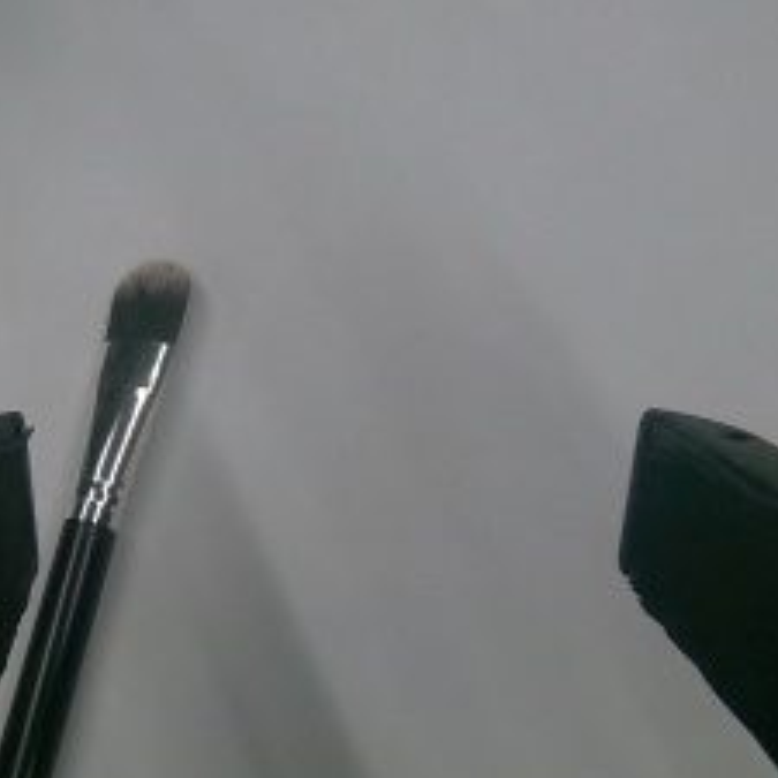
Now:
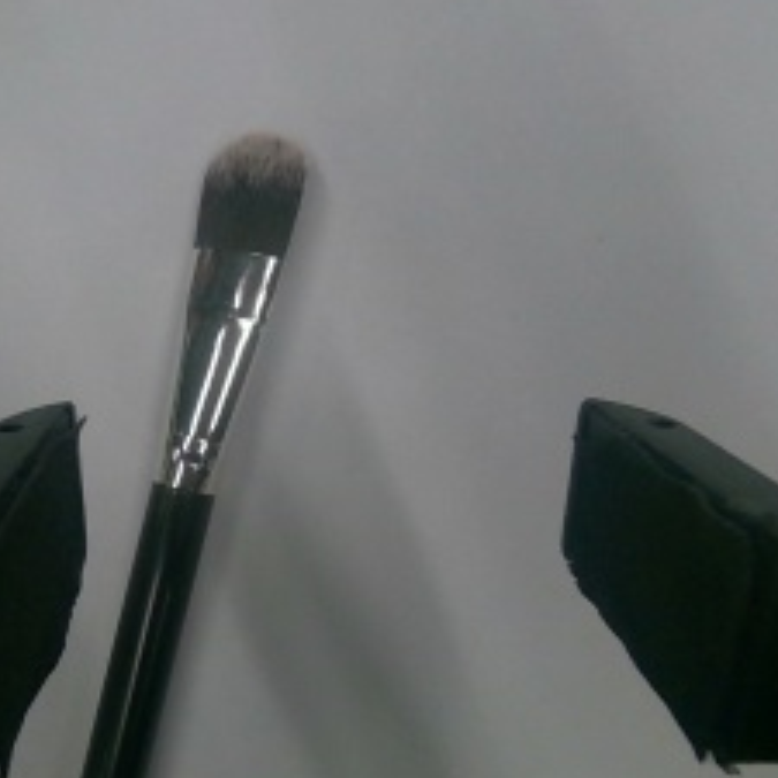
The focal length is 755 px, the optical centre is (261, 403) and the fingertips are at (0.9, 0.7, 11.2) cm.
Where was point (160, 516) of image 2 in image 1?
[69, 550]
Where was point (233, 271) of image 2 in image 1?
[134, 354]
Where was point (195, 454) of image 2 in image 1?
[101, 494]
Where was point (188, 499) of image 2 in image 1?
[95, 533]
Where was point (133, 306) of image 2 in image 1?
[52, 386]
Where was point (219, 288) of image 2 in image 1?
[122, 368]
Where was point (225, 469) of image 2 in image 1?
[126, 510]
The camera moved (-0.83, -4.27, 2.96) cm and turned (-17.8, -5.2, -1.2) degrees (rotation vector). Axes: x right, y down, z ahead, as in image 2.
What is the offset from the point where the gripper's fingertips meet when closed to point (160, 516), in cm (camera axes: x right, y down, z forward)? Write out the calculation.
In image 1: (69, 550)
Lens distortion: small
Corrected for the turn = (69, 550) rotated by (17.8, 5.2, 1.2) degrees = (142, 309)
Disparity in y = 309 - 516 = -207 px
Pixels from centre = 309 - 403 = -94 px
Depth = (focal length * move down - pixels from centre * move ahead) / disparity = (755 * (-4.27) - (-94) * 2.96) / (-207) = (-3223.85 - (-278.24)) / (-207) = -2945.61 / (-207) = 14.2 cm
Right of the camera = (x - centre x) * depth / focal length = (160 - 261) * 14.2 / 755 = -1.9 cm
Down from the camera = (y - centre y) * depth / focal length = (516 - 403) * 14.2 / 755 = 2.1 cm
Offset = (right, down, depth) - fingertips = (-1.9, 2.1, 14.2) - (0.9, 0.7, 11.2) = (-2.8, 1.4, 3.0) cm
Is that point where the fingertips would close? no
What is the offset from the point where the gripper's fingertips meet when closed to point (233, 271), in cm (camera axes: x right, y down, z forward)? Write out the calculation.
In image 1: (134, 354)
Lens distortion: small
Corrected for the turn = (134, 354) rotated by (17.8, 5.2, 1.2) degrees = (201, 105)
Disparity in y = 105 - 271 = -166 px
Pixels from centre = 105 - 403 = -298 px
Depth = (focal length * move down - pixels from centre * move ahead) / disparity = (755 * (-4.27) - (-298) * 2.96) / (-166) = (-3223.85 - (-882.08)) / (-166) = -2341.77 / (-166) = 14.1 cm
Right of the camera = (x - centre x) * depth / focal length = (233 - 261) * 14.1 / 755 = -0.5 cm
Down from the camera = (y - centre y) * depth / focal length = (271 - 403) * 14.1 / 755 = -2.5 cm
Offset = (right, down, depth) - fingertips = (-0.5, -2.5, 14.1) - (0.9, 0.7, 11.2) = (-1.4, -3.2, 2.9) cm
Is that point where the fingertips would close? no
